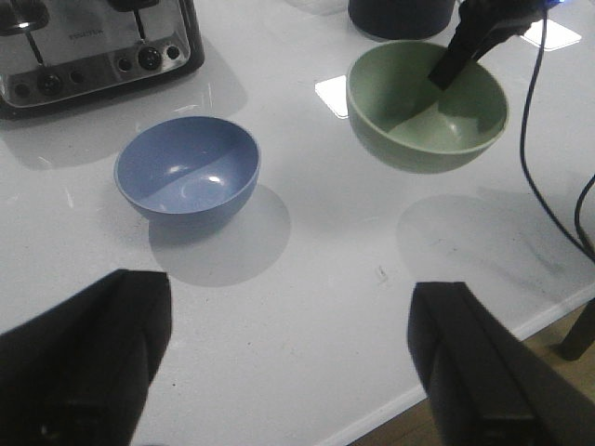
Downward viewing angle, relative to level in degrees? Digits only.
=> 51
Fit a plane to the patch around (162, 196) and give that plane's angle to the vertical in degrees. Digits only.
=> 72
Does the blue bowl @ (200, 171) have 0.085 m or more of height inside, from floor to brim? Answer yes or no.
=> no
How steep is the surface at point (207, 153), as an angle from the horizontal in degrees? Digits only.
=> 55
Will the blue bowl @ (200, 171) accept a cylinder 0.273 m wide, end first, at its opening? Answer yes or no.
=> no
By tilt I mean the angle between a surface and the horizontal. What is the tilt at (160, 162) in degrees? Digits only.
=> 60
